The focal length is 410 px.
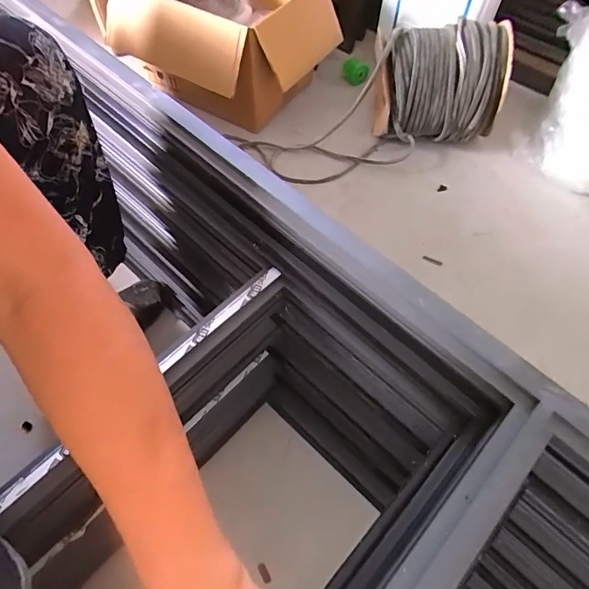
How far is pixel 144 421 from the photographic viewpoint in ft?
0.803

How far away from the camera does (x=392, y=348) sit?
44.5 centimetres

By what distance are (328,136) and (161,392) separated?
37.23 inches

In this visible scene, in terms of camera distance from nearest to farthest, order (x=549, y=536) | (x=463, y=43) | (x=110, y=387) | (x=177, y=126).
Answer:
1. (x=110, y=387)
2. (x=549, y=536)
3. (x=177, y=126)
4. (x=463, y=43)

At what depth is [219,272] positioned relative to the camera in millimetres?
631

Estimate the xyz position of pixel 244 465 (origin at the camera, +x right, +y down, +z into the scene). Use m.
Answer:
(-0.097, 0.331, 0.793)

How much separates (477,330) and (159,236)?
53.2 centimetres

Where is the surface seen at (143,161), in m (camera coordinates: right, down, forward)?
(-0.224, -0.198, 0.608)

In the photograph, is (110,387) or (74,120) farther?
(74,120)

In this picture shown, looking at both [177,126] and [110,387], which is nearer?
[110,387]

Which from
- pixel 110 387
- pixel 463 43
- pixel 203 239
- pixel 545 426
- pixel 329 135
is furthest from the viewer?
pixel 329 135

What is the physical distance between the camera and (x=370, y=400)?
506 mm

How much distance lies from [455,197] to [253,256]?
0.662m

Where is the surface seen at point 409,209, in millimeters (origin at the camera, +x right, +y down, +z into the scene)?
(263, -194, 934)

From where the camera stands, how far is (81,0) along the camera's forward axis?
4.806 feet

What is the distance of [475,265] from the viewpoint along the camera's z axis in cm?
89.7

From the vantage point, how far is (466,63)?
0.902m

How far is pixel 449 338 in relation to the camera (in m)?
0.385

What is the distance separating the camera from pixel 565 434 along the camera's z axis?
0.347 metres

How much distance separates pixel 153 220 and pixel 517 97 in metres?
1.159

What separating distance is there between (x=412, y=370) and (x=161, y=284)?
21.73 inches

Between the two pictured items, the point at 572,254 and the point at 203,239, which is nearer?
the point at 203,239

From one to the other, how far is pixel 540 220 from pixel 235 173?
0.763 metres
